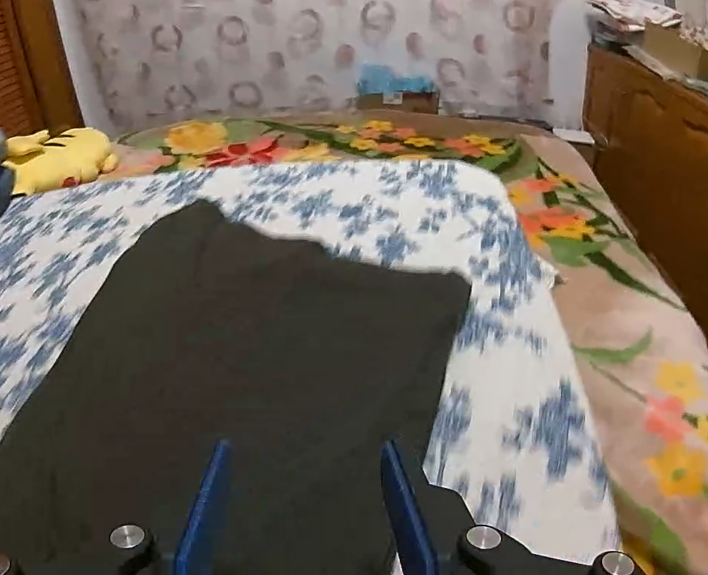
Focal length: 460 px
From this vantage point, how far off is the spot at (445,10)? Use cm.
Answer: roughly 171.7 cm
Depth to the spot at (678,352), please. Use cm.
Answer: roughly 56.7 cm
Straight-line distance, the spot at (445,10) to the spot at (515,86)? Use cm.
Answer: roughly 45.2 cm
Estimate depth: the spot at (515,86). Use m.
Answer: roughly 1.872 m
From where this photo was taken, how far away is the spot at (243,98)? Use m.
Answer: roughly 1.993 m
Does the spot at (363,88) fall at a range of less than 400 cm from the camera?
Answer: yes
